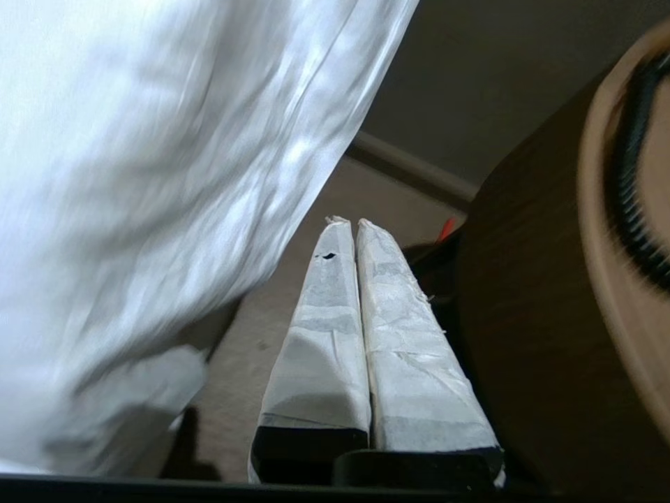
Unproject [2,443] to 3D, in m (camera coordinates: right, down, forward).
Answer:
(-0.124, 0.072, 0.162)

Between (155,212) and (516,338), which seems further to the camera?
(516,338)

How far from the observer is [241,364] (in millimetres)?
734

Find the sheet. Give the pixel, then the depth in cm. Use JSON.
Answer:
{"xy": [72, 175], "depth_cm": 15.2}

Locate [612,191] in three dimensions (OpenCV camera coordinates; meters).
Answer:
(0.163, -0.035, 0.276)

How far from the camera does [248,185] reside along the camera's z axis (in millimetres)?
241

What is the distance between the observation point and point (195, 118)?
18.9 centimetres

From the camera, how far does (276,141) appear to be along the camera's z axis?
250 millimetres

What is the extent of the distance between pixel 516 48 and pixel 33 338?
25.68 inches

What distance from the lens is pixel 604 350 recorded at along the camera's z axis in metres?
0.260

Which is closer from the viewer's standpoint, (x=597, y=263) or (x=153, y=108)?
(x=153, y=108)

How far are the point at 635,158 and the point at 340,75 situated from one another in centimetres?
18.5

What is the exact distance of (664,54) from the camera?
1.058 feet

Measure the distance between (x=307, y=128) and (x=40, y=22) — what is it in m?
0.143

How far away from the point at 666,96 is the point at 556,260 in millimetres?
144

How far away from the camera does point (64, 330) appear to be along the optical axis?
0.160 meters

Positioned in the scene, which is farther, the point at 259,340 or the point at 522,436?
the point at 259,340

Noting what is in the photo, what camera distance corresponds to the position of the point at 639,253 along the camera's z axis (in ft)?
0.870
